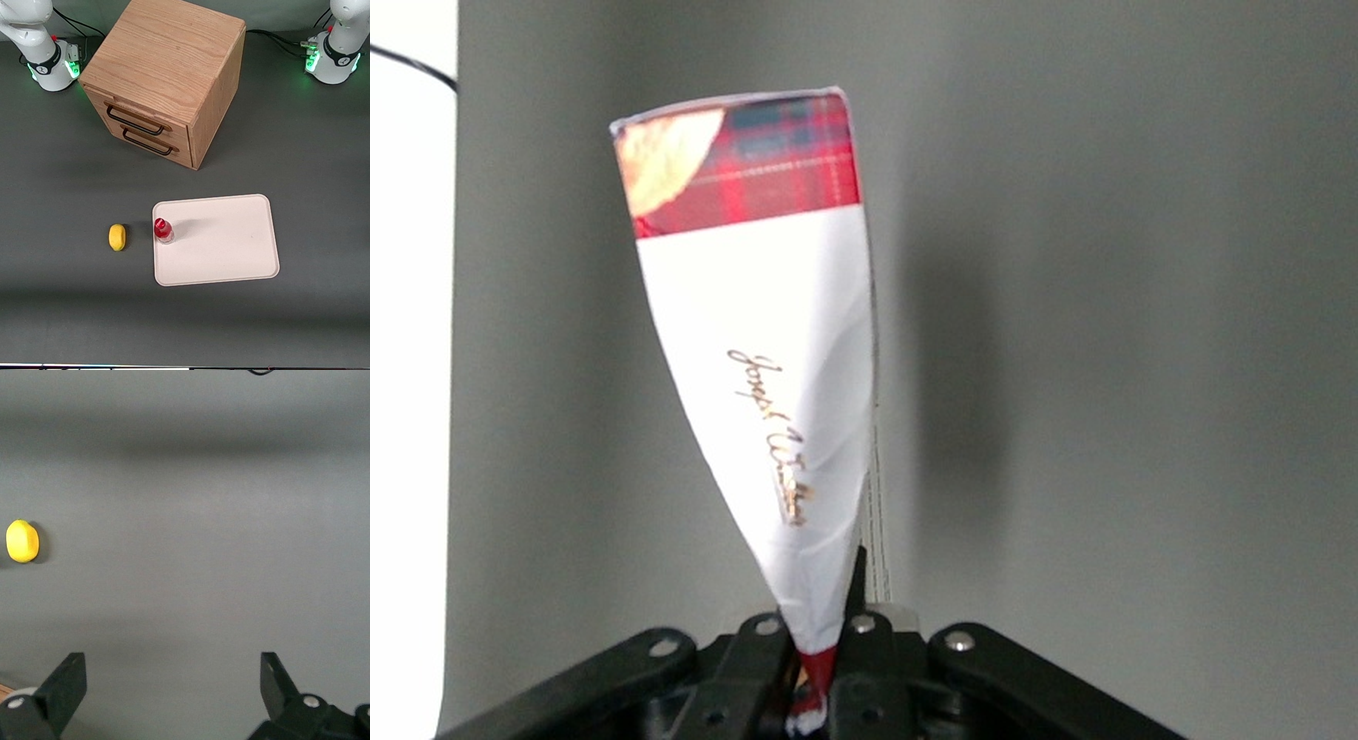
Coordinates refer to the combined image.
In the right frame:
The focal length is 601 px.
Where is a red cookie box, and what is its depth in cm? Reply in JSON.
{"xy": [764, 355], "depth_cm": 11.3}
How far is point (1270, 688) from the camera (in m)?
0.43
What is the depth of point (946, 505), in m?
0.43
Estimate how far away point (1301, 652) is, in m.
0.42
